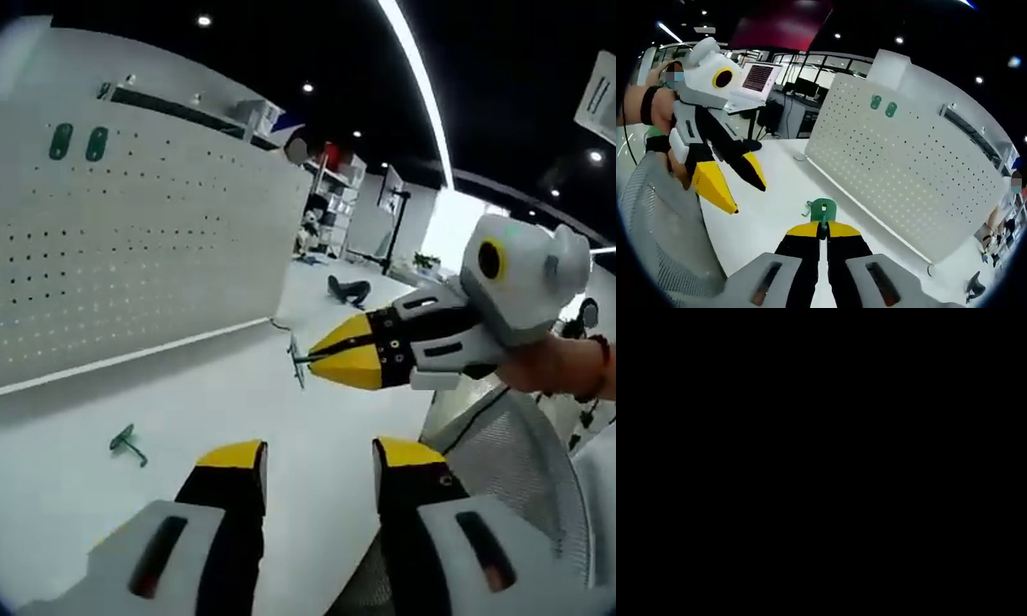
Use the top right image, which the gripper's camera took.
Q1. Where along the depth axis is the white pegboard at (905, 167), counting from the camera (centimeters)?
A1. The white pegboard at (905, 167) appears at a camera distance of 32.5 centimeters.

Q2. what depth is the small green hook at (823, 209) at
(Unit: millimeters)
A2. The camera sees the small green hook at (823, 209) at a depth of 128 millimeters.

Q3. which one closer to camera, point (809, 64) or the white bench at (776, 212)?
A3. When point (809, 64) and the white bench at (776, 212) are compared by distance to the camera, the closer is the white bench at (776, 212).

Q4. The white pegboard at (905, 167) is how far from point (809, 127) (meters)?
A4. The estimated distance from the white pegboard at (905, 167) to point (809, 127) is 2.242 meters.

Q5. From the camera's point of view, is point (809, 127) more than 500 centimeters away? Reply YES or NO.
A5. NO

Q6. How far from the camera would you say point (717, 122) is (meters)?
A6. Point (717, 122) is at a depth of 0.123 meters.

